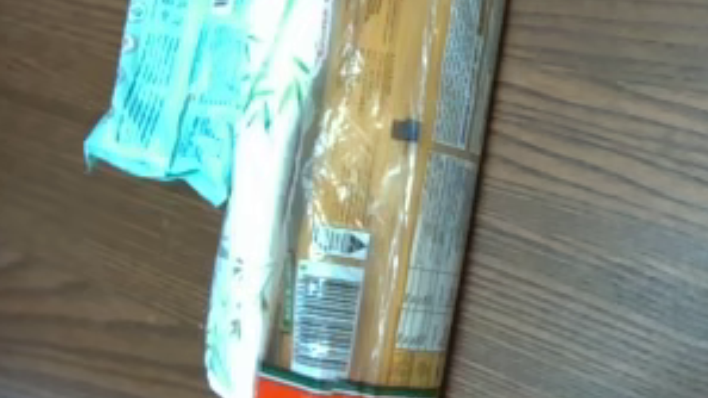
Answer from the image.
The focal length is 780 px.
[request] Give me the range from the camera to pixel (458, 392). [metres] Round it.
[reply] 0.33
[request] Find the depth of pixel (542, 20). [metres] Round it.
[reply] 0.34
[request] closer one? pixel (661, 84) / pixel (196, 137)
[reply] pixel (661, 84)
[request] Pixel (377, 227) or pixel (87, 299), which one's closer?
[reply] pixel (377, 227)
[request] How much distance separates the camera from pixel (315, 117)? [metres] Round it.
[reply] 0.32
